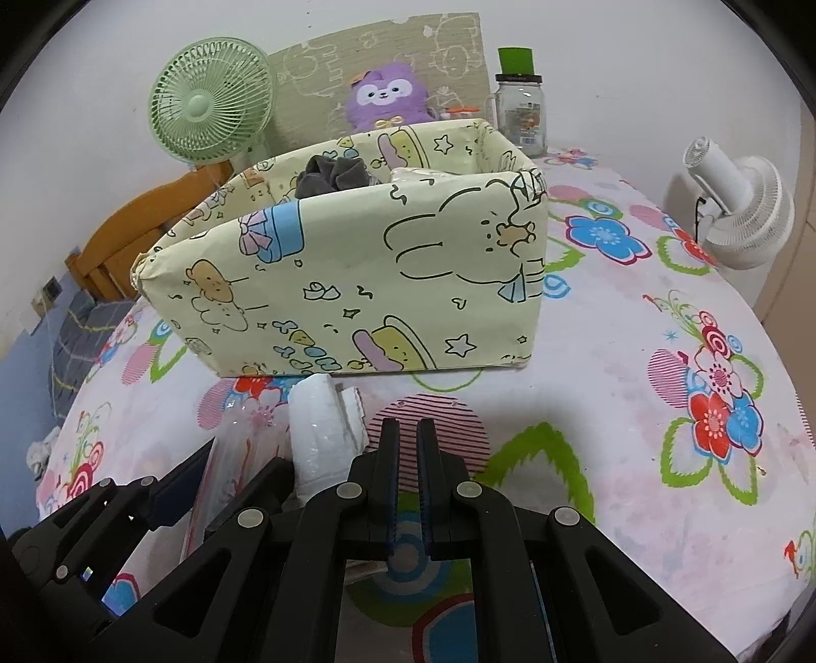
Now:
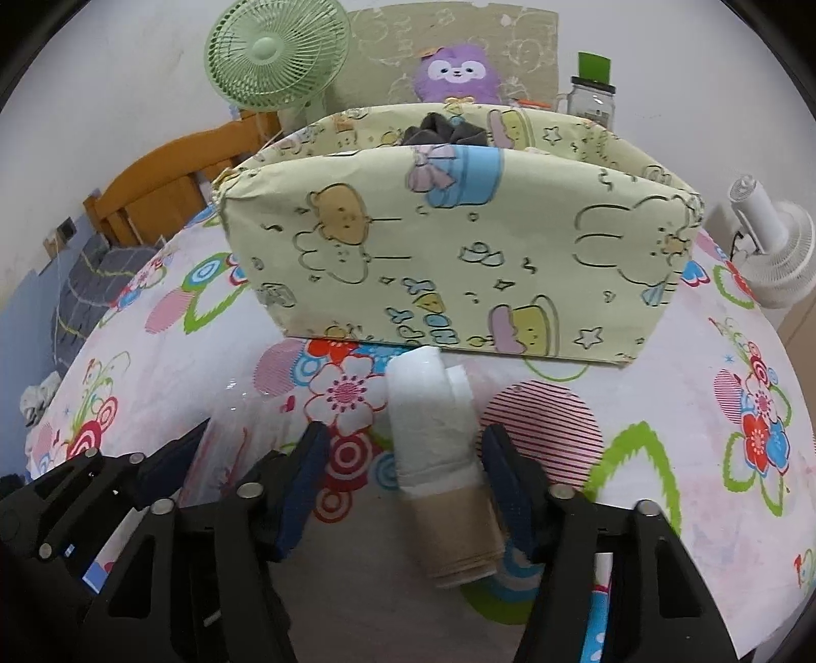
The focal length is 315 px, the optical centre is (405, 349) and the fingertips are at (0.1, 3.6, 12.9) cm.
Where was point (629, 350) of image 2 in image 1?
[515, 351]
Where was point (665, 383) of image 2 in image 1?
[576, 377]
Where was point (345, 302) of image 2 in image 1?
[243, 346]
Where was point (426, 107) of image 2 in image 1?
[321, 147]
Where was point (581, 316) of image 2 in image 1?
[439, 328]
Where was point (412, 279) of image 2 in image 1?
[278, 321]
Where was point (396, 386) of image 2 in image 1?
[292, 411]
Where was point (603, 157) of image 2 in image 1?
[482, 155]
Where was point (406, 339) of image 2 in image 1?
[300, 370]
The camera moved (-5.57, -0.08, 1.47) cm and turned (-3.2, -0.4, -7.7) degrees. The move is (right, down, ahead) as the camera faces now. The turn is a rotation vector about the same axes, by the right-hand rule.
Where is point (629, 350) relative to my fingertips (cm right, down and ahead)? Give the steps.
Match in image 1: (515, 351)
Lens distortion: too large to triangulate
Depth ≈ 12.2 cm
Right of the camera ≈ 10.6 cm
Down from the camera ≈ 0.0 cm
From the fingertips = (right, down, depth) - fingertips = (10.6, 0.0, 12.2) - (0.1, 3.6, 12.9) = (10.5, -3.6, -0.7) cm
Would closing now pinch that exact spot? no
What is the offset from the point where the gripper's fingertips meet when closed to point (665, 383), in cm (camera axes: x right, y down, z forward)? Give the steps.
Match in image 1: (576, 377)
Lens distortion: too large to triangulate
Depth ≈ 12.7 cm
Right of the camera ≈ 14.1 cm
Down from the camera ≈ 1.8 cm
From the fingertips = (right, down, depth) - fingertips = (14.1, 1.8, 12.7) - (0.1, 3.6, 12.9) = (14.0, -1.8, -0.2) cm
Would closing now pinch that exact spot? no
